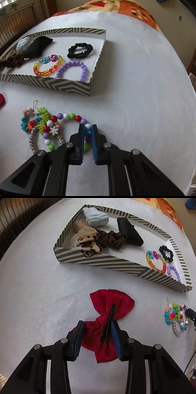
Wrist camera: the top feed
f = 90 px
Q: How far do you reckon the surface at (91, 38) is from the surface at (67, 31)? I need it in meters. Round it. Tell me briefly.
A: The direct distance between the surface at (91, 38) and the surface at (67, 31) works out to 0.09m.
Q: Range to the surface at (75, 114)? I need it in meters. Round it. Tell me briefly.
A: From where the picture was taken, the surface at (75, 114) is about 0.14m away.
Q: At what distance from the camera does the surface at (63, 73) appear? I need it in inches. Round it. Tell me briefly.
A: The distance from the camera to the surface at (63, 73) is 7in.
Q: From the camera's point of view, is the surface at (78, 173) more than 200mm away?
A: No.
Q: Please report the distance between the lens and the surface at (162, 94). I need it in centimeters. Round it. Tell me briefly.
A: The distance between the lens and the surface at (162, 94) is 17cm.
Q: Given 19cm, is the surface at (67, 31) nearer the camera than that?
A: No.
